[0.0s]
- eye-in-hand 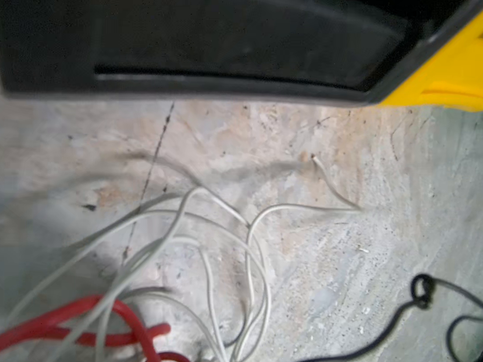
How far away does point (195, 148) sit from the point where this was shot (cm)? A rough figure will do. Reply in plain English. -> Measured from the camera, point (195, 148) is 11 cm away.
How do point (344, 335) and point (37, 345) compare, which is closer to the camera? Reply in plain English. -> Point (344, 335) and point (37, 345) differ in depth, and the closer of them is point (37, 345).
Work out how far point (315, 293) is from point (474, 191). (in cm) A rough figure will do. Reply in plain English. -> The straight-line distance between point (315, 293) and point (474, 191) is 22 cm.
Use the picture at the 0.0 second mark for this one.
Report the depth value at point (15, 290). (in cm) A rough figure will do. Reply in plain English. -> Point (15, 290) lies at roughly 7 cm from the camera.
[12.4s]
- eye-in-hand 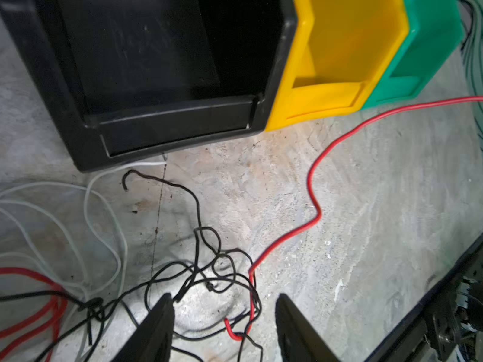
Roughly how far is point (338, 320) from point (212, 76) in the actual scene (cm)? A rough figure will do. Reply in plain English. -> Going straight from point (338, 320) to point (212, 76) covers 25 cm.
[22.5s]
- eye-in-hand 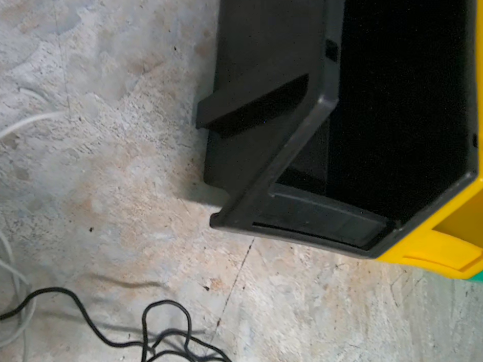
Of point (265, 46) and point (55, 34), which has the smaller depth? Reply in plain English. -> Of the two, point (265, 46) and point (55, 34), the one nearest the camera is point (55, 34).
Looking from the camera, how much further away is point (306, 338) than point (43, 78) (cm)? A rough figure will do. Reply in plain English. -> Measured from the camera, point (306, 338) sits behind point (43, 78) by 9 cm.
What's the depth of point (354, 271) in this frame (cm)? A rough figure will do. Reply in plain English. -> From where the picture was taken, point (354, 271) is about 27 cm away.
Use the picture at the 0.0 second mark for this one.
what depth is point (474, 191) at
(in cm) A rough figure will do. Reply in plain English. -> Point (474, 191) is at a depth of 31 cm.
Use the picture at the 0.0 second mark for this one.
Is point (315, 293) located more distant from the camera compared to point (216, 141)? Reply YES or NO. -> YES
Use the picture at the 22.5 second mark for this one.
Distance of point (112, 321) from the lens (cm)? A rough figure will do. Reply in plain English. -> The camera sees point (112, 321) at a depth of 14 cm.
